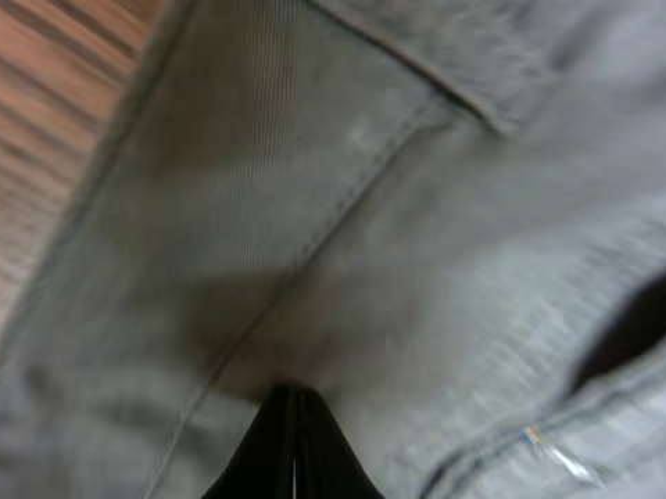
Q: Let me know the depth of the spot at pixel (150, 129).
1) 4 centimeters
2) 8 centimeters
3) 17 centimeters
A: 2) 8 centimeters
Q: Tell me: the spot at pixel (626, 315) or the spot at pixel (360, 178), which is nearer the camera?
1) the spot at pixel (360, 178)
2) the spot at pixel (626, 315)
A: 1) the spot at pixel (360, 178)
Q: What's the z-distance of the spot at pixel (501, 430) from the camera?
1) 13 centimeters
2) 19 centimeters
A: 1) 13 centimeters
Q: Distance of the spot at pixel (615, 395) from the lens?
1) 6 centimeters
2) 12 centimeters
A: 2) 12 centimeters
Q: Compute the depth of the spot at pixel (168, 394) in camera coordinates.
1) 5 centimeters
2) 22 centimeters
3) 11 centimeters
4) 3 centimeters
A: 3) 11 centimeters
Q: Less than 20 centimeters between the lens and the spot at pixel (518, 106)?
1) Yes
2) No
A: 1) Yes
Q: How far are the spot at pixel (501, 430) and the spot at pixel (615, 395) from each other?
1) 10 centimeters
2) 6 centimeters
3) 3 centimeters
A: 3) 3 centimeters
